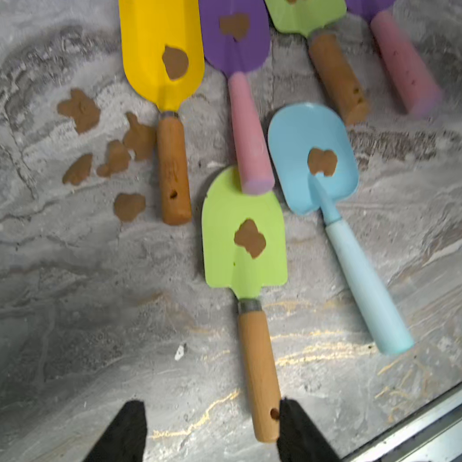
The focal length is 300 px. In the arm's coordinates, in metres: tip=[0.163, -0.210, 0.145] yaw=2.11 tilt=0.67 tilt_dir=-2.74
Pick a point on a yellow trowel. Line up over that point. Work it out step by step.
Yellow trowel: pixel (161, 45)
Spot straight below the gripper: (198, 358)
Gap right in the picture ≈ -0.033 m
Gap up in the picture ≈ 0.243 m
Picture right, in the arm's axes = (cos(yaw), sin(yaw)) = (cos(2.11), sin(2.11)) = (-0.513, 0.858)
Picture up, in the arm's axes = (-sin(yaw), cos(yaw)) = (-0.858, -0.513)
Move = gap right * picture right + gap up * picture up = -0.033 * (-0.513, 0.858) + 0.243 * (-0.858, -0.513) = (-0.192, -0.153) m
New position = tip + move = (0.163, -0.210) + (-0.192, -0.153) = (-0.029, -0.363) m
Distance to move = sqrt((-0.192)^2 + (-0.153)^2) = 0.246 m
Lined up to begin with (within 0.02 m)? 0.246 >= 0.02, so no
